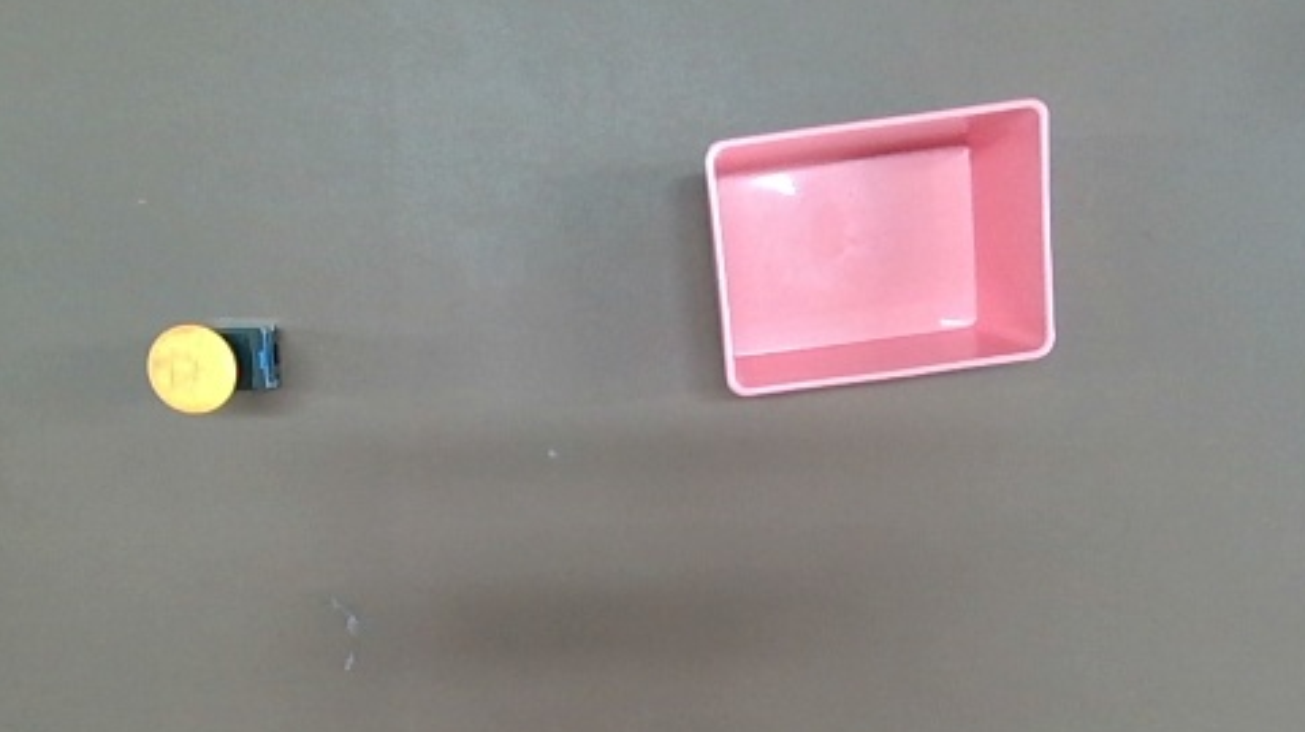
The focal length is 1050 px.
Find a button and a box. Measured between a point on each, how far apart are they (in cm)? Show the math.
Button: pixel (188, 367), depth ≈ 45.8 cm
Box: pixel (891, 361), depth ≈ 49.5 cm
Offset across the image ≈ 31.9 cm
Depth offset = 49.5 - 45.8 = 3.7 cm
Total distance = sqrt(offset across the image^2 + depth offset^2) = sqrt(31.9^2 + 3.7^2) = 32.1 cm
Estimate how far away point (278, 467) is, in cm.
54.8
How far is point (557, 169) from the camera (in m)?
0.512
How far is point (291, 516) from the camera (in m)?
0.554
